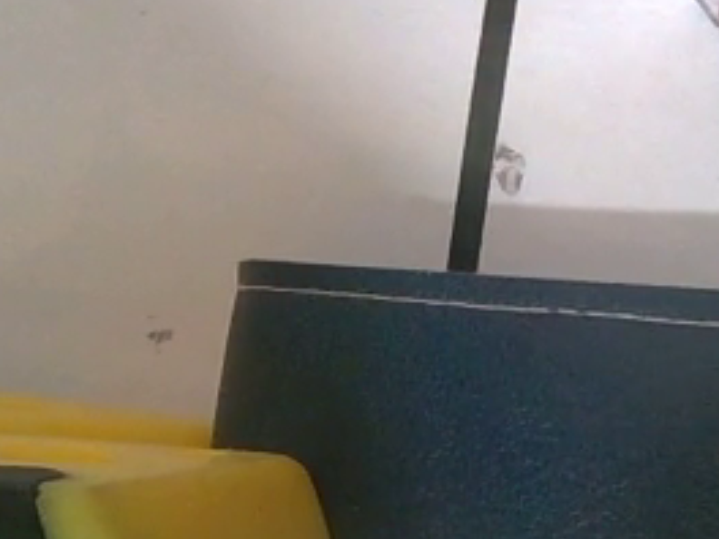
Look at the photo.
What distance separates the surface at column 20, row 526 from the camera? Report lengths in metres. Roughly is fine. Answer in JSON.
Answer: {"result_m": 0.08}
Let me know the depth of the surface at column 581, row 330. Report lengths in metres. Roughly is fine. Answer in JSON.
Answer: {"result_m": 0.10}
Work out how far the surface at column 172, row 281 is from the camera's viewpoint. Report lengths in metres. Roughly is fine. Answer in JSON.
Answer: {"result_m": 0.15}
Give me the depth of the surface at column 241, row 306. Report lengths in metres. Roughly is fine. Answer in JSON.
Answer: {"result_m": 0.12}
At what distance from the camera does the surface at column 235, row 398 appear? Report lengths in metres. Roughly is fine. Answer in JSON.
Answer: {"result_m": 0.12}
